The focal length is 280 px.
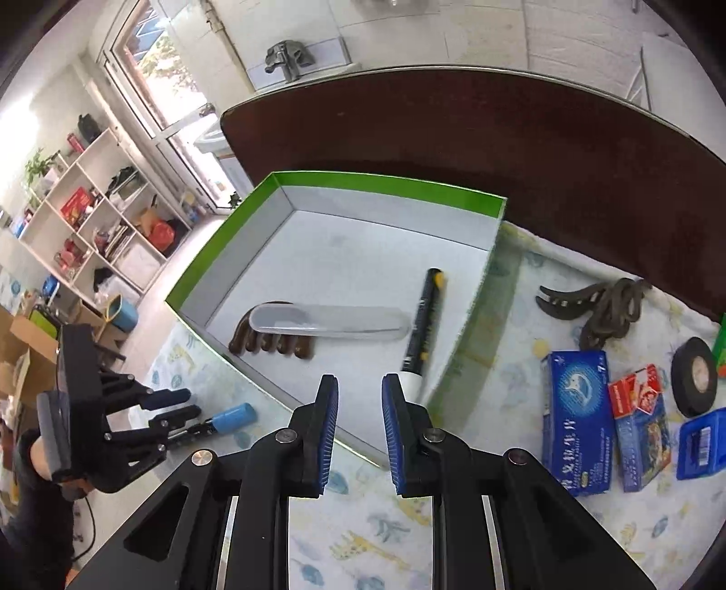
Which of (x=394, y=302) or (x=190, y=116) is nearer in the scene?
(x=394, y=302)

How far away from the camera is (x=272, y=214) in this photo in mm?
323

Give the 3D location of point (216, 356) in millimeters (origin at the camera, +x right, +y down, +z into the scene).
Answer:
(-154, 50, 268)

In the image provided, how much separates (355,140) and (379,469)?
281 millimetres

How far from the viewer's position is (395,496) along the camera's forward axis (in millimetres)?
161

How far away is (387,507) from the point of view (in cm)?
15.8

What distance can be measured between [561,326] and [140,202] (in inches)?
88.72

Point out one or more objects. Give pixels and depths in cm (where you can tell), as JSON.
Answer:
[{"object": "brown comb", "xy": [269, 345], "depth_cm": 25.0}, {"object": "clear plastic case", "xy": [327, 320]}, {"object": "small blue case", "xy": [701, 438]}]

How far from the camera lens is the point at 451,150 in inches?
7.68

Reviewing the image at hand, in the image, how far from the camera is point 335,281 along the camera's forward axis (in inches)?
10.70

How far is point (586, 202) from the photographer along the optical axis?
0.509 feet

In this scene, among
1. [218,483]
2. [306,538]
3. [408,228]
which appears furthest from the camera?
[408,228]

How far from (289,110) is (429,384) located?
0.289 meters

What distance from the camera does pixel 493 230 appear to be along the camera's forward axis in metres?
0.210

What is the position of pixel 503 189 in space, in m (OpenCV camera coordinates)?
(0.119, -0.100, 0.198)

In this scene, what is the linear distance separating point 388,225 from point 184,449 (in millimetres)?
320

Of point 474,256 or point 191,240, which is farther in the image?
point 191,240

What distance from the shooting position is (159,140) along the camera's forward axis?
48.87 inches
